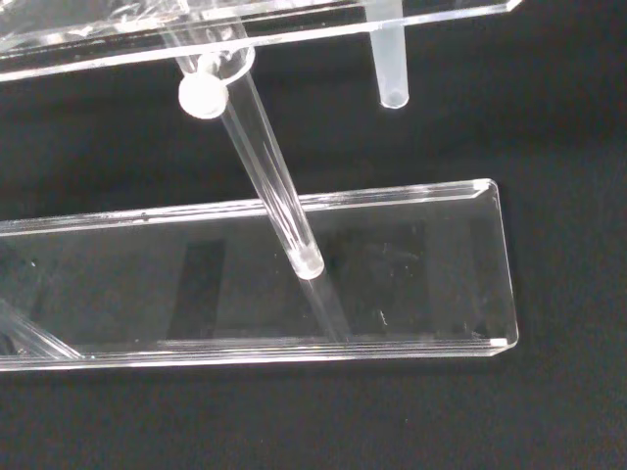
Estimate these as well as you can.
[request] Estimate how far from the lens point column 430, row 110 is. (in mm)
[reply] It's 365 millimeters away.
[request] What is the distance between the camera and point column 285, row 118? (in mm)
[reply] I'd say 388 millimeters.
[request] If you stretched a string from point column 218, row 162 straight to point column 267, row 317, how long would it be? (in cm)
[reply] I get 11.9 centimeters.
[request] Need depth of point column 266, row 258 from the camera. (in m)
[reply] 0.327 meters, roughly.
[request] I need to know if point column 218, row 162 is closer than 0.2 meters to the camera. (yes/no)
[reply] No
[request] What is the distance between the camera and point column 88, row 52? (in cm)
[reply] Roughly 15.5 centimeters.
